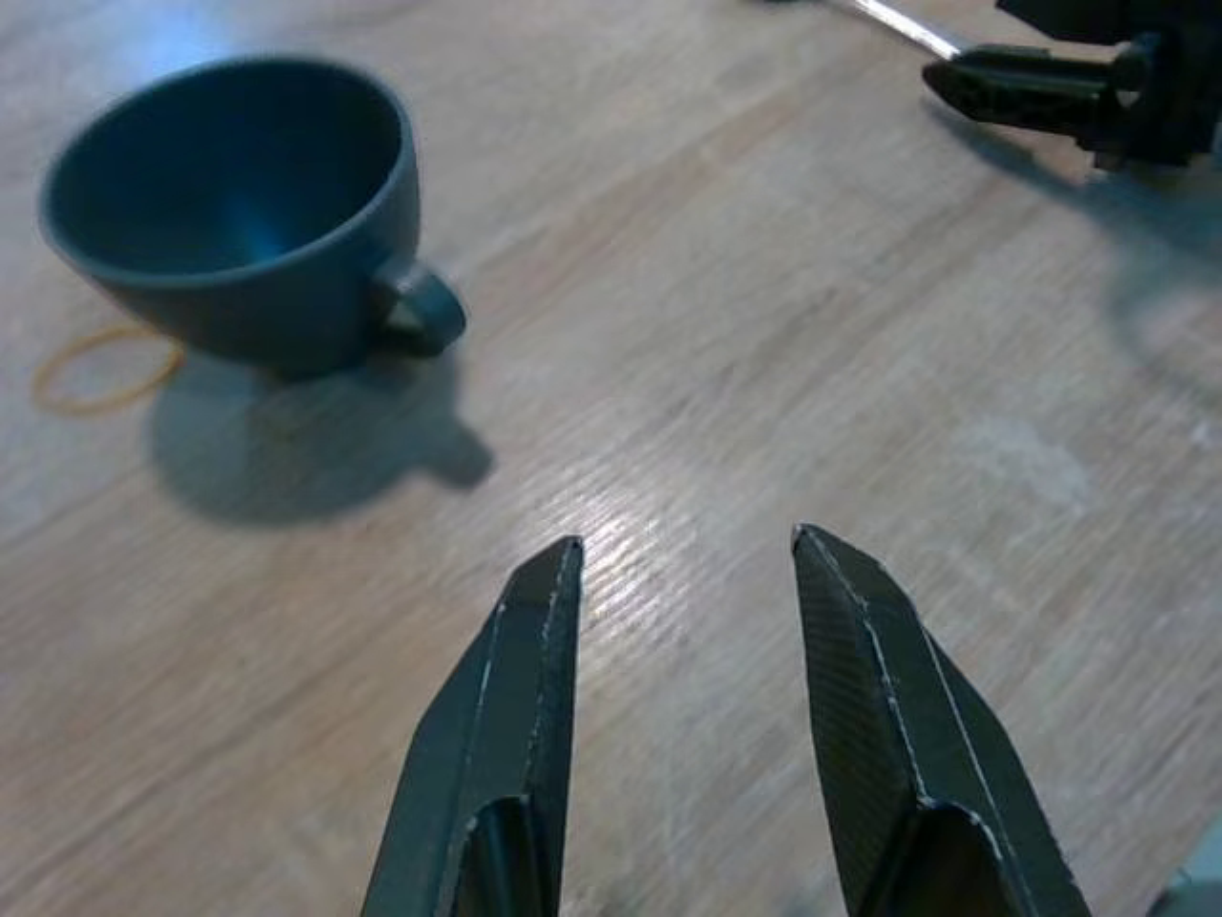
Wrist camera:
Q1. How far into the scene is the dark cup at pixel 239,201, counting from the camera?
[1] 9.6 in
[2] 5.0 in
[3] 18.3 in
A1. 1

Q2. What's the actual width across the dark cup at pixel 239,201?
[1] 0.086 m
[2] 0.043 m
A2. 1

